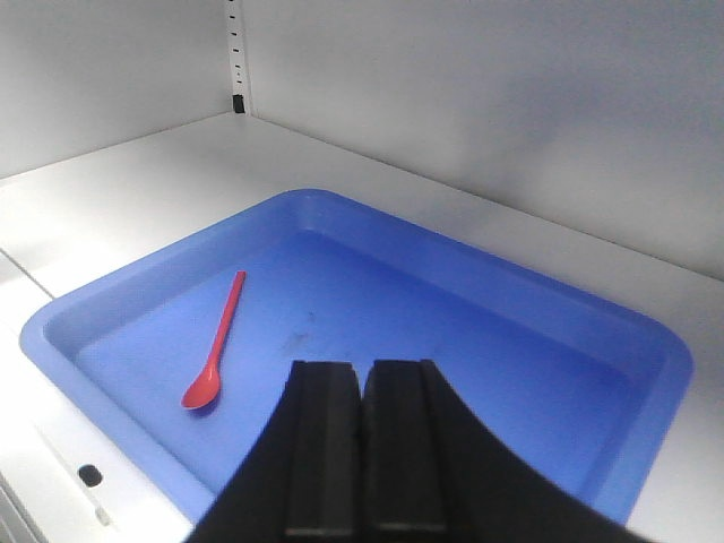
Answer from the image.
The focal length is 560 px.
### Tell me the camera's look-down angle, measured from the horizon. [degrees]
35 degrees.

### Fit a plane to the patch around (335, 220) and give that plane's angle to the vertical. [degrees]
20 degrees.

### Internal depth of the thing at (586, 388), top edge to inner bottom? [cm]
2.8 centimetres.

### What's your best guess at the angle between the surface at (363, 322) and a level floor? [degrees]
1 degree.

